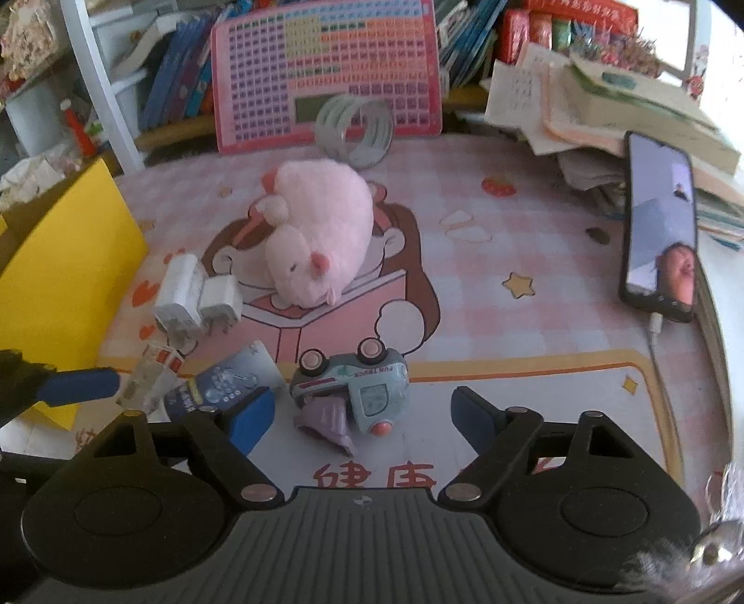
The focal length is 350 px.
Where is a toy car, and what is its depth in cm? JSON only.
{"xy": [368, 380], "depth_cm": 16.3}
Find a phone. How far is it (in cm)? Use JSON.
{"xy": [657, 265], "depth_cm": 19.2}
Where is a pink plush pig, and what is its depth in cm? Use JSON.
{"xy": [316, 204], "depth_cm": 21.6}
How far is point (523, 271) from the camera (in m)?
0.25
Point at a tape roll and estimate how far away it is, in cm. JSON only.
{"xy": [339, 109], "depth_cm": 31.3}
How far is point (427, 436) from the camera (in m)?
0.18
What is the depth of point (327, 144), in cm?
33.4
